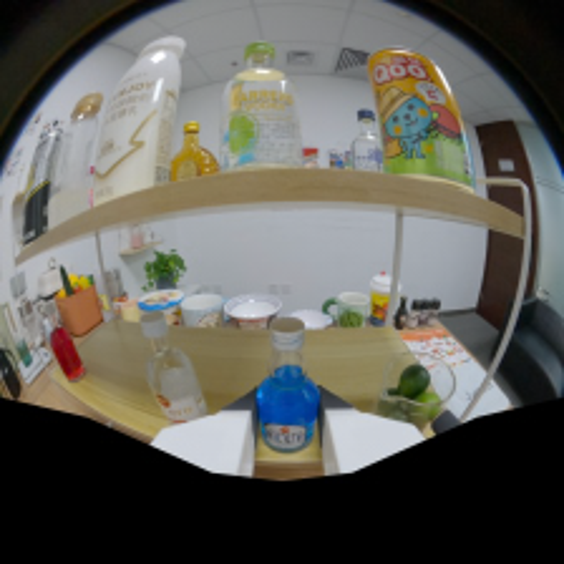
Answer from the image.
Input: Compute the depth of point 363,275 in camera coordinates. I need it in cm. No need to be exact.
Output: Maybe 199 centimeters.
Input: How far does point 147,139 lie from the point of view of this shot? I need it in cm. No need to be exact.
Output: Around 8 centimeters.
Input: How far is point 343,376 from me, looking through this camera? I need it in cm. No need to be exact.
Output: Close to 20 centimeters.
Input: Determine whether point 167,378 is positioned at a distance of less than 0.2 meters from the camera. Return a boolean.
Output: True
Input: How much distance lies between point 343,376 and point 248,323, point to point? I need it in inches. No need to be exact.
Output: 13 inches or so.
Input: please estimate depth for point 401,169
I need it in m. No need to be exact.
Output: Around 0.08 meters.
